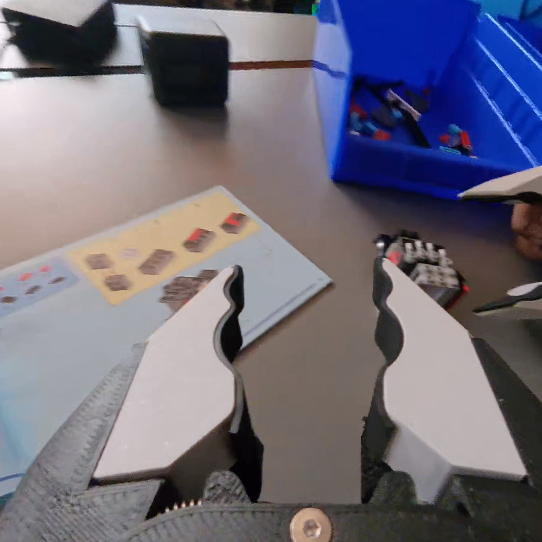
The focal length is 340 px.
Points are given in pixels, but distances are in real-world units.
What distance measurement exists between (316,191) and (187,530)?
29.2cm

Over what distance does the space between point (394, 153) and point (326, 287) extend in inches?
5.26

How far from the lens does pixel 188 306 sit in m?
0.109

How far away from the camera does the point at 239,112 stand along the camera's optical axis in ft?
1.247

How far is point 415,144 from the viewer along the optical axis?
1.290 feet

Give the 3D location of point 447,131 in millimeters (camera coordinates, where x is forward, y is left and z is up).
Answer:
(428, -231, 176)

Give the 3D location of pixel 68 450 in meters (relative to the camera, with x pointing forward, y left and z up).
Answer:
(0.068, 0.039, -0.036)

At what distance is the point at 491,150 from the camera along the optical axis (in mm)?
368

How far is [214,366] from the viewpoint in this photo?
0.277 ft

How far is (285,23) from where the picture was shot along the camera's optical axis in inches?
22.75

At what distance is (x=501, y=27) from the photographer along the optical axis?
388 mm

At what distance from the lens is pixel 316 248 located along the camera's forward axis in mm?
266

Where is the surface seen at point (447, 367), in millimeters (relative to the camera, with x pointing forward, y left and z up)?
(77, -44, -24)

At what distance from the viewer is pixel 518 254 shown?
298mm
